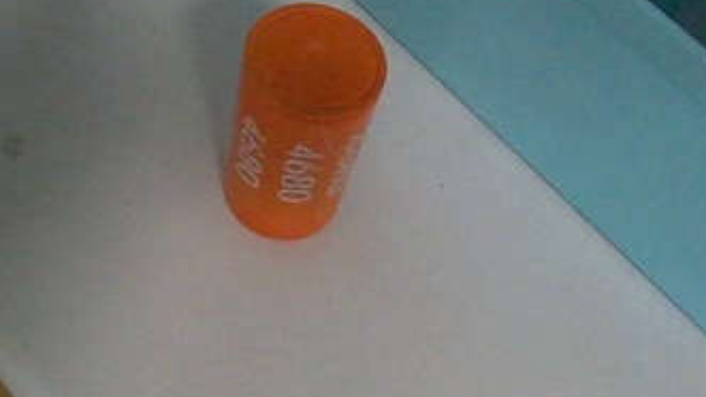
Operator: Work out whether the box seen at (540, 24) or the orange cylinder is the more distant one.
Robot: The box
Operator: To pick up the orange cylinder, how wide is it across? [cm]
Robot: 4.2 cm
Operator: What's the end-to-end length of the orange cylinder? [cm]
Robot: 8.7 cm
